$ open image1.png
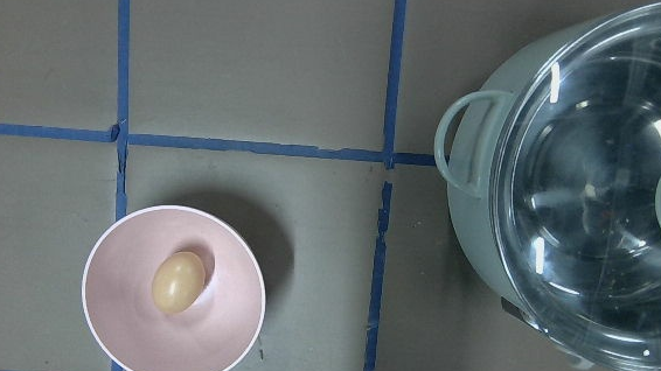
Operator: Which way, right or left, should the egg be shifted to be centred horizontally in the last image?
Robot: right
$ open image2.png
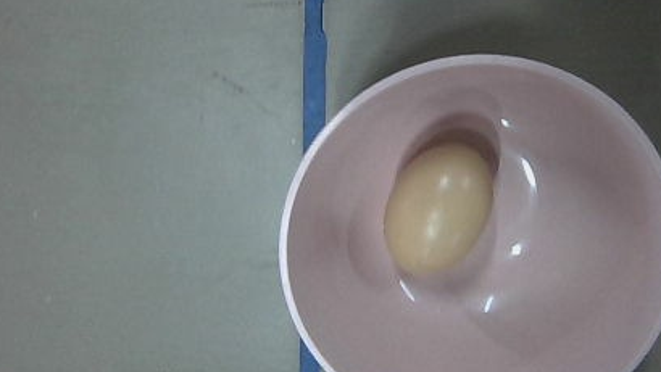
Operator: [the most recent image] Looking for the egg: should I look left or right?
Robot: right
